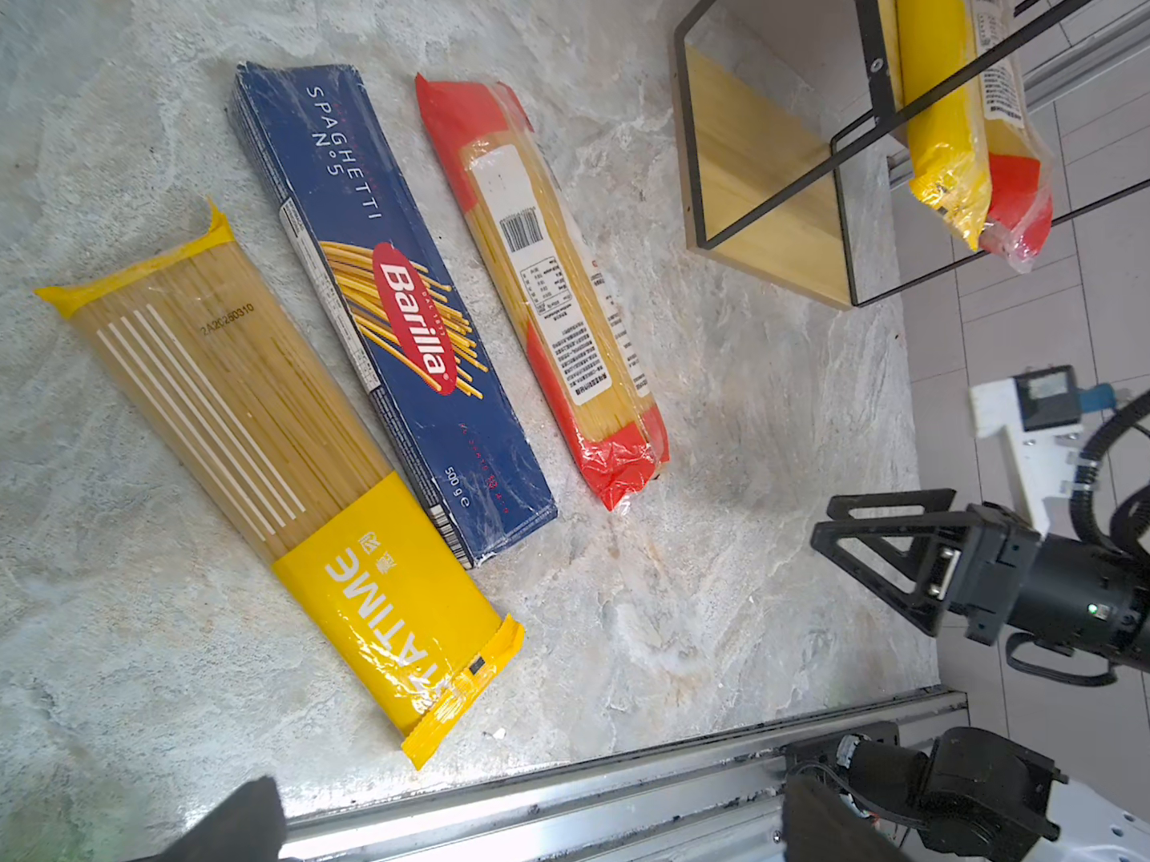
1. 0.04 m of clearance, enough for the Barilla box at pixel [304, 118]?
No
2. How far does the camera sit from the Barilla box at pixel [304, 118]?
0.281 m
